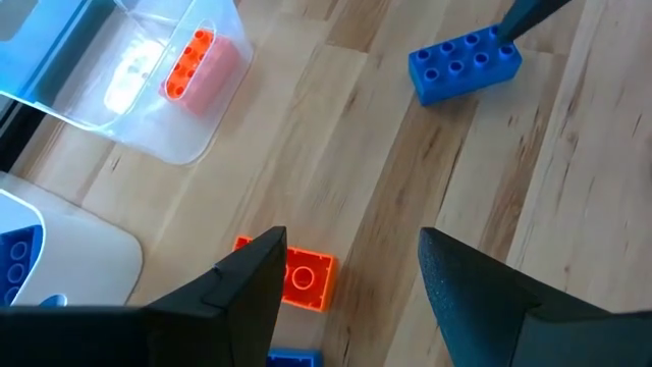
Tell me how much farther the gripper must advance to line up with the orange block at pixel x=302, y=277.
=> 6.8 centimetres
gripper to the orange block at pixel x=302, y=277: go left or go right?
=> left
